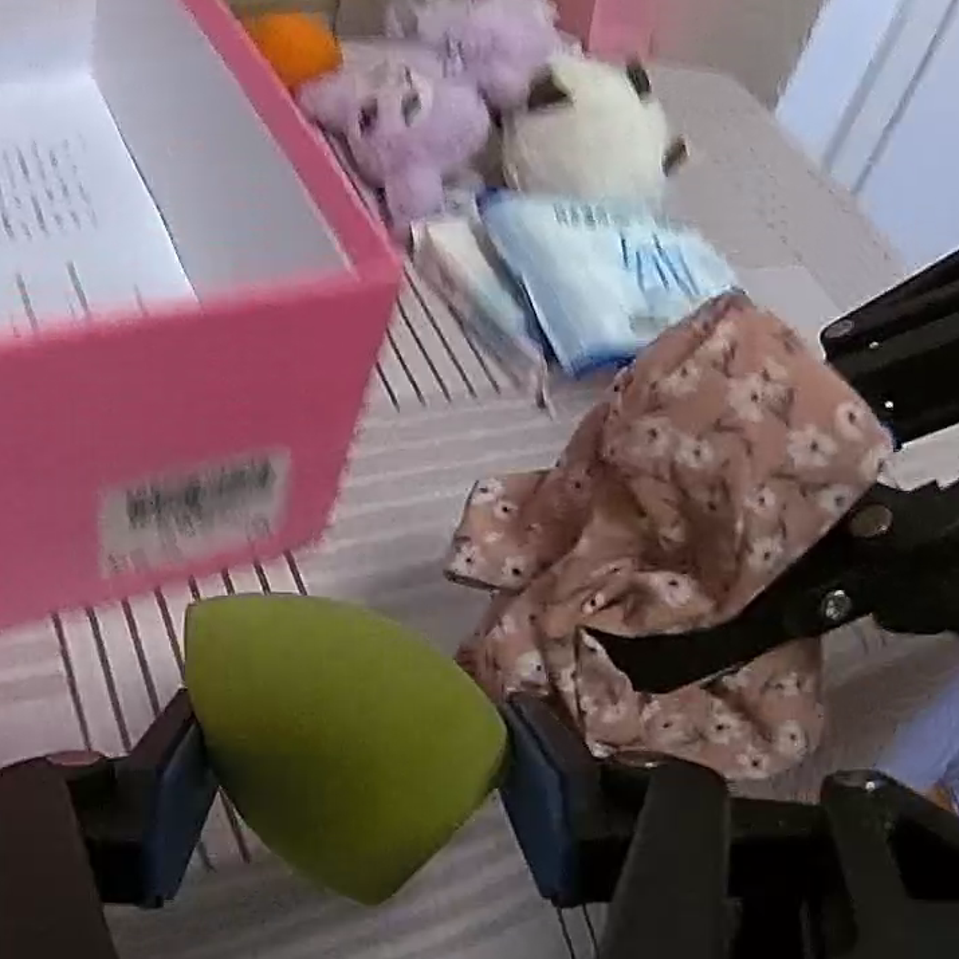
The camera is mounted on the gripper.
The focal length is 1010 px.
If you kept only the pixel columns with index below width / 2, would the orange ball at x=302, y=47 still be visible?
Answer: Yes.
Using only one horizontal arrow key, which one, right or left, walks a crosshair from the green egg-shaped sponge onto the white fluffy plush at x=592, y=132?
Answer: Right.
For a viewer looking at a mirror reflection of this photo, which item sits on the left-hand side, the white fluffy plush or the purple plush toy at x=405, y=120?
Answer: The white fluffy plush.
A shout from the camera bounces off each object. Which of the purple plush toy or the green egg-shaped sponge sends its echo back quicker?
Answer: The green egg-shaped sponge.
